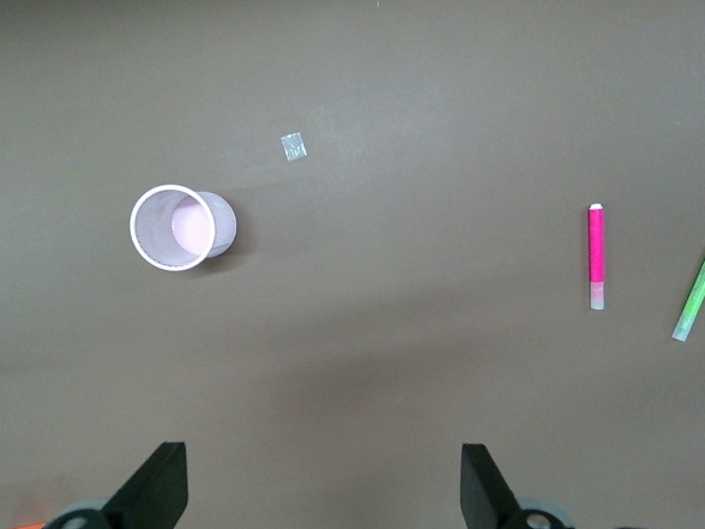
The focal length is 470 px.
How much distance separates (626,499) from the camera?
618 mm

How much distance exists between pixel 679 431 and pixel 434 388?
33.3 centimetres

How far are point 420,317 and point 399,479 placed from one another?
227 mm

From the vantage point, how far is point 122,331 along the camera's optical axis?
60.2 centimetres

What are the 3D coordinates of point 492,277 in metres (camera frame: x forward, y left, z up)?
(0.584, -0.176, -0.017)

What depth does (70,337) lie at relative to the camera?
1.982ft

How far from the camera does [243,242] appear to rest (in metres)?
0.584

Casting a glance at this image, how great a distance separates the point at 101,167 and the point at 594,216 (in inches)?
23.95

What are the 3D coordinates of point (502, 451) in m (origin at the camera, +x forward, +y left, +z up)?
(0.613, -0.202, -0.251)

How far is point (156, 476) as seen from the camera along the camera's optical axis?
0.127m

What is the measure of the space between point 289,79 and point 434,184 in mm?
213

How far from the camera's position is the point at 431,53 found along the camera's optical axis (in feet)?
1.806

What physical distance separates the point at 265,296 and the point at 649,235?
48.7 centimetres

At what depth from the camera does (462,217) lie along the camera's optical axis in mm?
575

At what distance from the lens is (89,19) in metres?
0.554

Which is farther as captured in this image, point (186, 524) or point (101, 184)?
point (186, 524)

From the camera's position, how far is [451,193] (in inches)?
22.50

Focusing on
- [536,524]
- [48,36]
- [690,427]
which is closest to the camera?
[536,524]

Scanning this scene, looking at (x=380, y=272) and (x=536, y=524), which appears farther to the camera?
(x=380, y=272)

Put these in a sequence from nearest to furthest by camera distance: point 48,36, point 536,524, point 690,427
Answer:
1. point 536,524
2. point 48,36
3. point 690,427

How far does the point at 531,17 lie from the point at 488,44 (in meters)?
0.057

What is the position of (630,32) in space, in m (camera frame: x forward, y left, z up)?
(0.543, -0.323, 0.270)

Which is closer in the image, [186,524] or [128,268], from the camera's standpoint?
[128,268]
